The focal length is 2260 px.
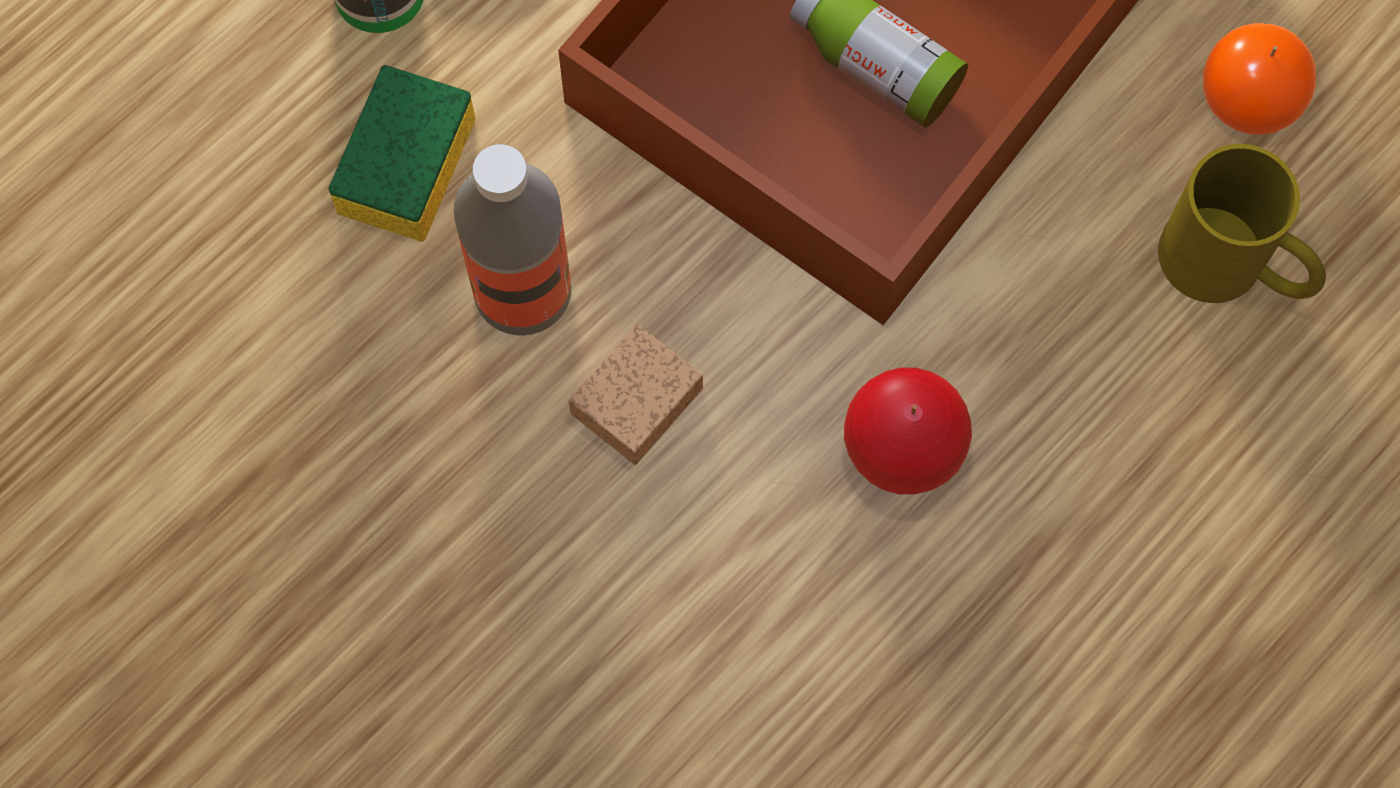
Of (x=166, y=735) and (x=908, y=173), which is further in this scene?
(x=908, y=173)

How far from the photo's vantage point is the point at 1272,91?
1435mm

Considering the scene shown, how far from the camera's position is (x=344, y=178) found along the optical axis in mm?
1436

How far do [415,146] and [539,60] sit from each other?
0.384 ft

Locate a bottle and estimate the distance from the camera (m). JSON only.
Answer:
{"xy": [883, 55], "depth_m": 1.454}

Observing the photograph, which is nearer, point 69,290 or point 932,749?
point 932,749

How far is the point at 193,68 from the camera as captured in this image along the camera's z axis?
150.4 centimetres

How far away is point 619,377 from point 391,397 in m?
0.148

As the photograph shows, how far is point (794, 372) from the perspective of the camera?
143.6cm

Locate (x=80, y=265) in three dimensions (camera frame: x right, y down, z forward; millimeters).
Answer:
(-399, -83, 1458)

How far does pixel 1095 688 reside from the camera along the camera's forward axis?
1370 millimetres

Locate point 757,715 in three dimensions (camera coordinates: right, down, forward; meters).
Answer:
(0.035, 0.194, 1.364)

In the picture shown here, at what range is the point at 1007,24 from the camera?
59.60 inches

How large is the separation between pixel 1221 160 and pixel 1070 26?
171 millimetres

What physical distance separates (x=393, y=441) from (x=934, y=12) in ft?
1.515

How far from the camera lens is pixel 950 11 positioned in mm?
1517

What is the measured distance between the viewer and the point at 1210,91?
145.9 centimetres
